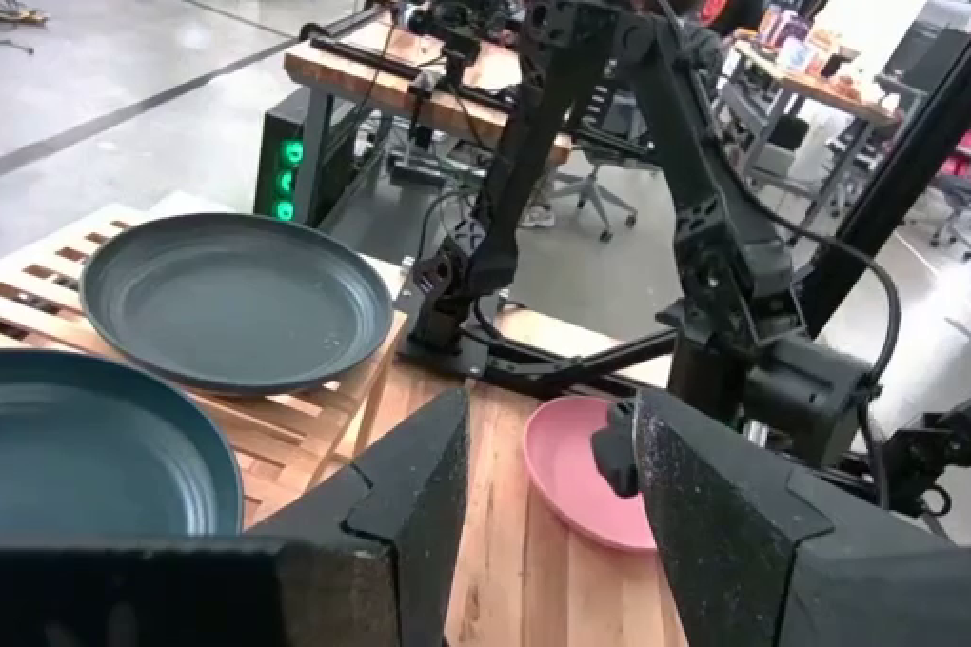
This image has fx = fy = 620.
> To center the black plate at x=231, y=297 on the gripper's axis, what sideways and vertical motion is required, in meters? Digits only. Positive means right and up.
-0.202, -0.083
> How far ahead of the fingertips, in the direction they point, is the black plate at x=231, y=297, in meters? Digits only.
0.308
